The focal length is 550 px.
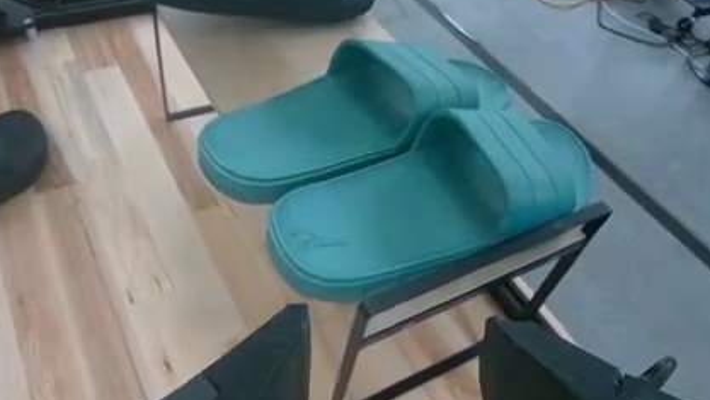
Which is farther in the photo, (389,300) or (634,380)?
(389,300)

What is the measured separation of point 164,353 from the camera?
45.4 centimetres

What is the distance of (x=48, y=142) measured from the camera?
0.596 meters

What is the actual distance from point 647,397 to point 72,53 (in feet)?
2.560

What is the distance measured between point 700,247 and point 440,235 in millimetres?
1856

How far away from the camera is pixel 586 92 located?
93.91 inches

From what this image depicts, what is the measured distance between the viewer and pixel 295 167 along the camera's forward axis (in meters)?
0.376

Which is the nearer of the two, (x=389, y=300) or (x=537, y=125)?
(x=389, y=300)

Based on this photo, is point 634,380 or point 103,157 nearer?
point 634,380

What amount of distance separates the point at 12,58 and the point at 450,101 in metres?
0.576

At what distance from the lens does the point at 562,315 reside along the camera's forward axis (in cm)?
158.4

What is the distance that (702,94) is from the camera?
8.196 ft

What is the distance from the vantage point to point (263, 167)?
1.214ft

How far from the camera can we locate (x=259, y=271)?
1.718 feet

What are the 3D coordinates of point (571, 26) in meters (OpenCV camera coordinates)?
(1.055, -0.847, 2.758)

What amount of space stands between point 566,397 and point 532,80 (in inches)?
98.01

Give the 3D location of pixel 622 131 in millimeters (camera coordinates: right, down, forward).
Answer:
(1063, -269, 2230)

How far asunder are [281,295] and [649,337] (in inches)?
56.56

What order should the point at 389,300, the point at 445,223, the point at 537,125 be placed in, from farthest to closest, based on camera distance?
the point at 537,125 > the point at 445,223 > the point at 389,300

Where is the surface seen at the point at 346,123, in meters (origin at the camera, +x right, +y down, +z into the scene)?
(-0.007, -0.057, 0.419)

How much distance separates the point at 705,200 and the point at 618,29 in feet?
3.800

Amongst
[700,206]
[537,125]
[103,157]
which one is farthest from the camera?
[700,206]

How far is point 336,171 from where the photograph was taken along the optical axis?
1.255ft
